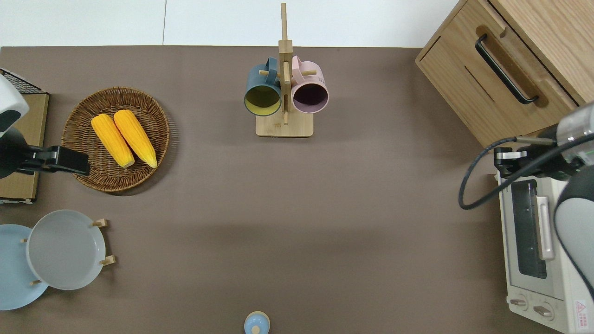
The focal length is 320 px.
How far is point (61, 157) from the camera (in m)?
0.437
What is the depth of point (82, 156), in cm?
47.5
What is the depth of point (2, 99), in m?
0.347
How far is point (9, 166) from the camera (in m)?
0.399
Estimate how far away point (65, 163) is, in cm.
44.4
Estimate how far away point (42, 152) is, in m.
0.433
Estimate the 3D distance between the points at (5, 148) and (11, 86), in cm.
7.9
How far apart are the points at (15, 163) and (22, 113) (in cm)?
8.2
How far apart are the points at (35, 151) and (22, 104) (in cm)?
10.2
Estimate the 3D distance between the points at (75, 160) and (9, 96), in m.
0.129
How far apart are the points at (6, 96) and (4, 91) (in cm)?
0.7
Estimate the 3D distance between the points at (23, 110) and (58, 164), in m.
0.098
